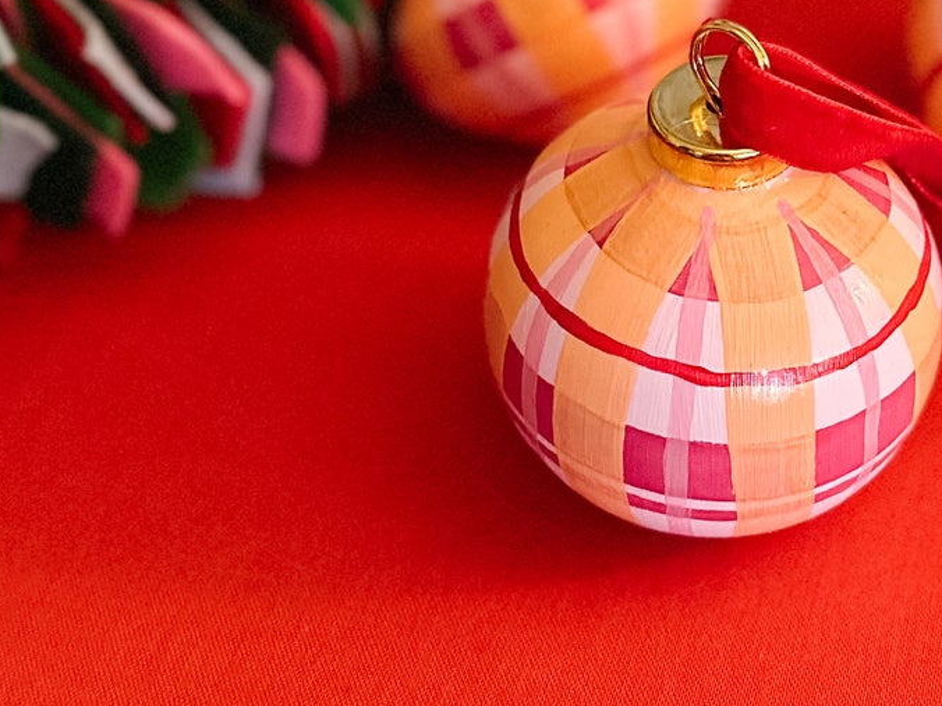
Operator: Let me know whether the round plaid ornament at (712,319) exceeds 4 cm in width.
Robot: Yes
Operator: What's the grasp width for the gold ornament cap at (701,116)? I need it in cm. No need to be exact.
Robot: It's about 2 cm across.
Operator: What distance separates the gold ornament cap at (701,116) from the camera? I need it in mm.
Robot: 356 mm from the camera.
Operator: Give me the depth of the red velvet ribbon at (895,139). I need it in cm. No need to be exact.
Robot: Roughly 36 cm from the viewpoint.
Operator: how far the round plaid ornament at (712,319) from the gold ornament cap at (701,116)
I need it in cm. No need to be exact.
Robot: Roughly 3 cm.
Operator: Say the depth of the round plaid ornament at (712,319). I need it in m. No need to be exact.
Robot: The round plaid ornament at (712,319) sits about 0.35 m away.
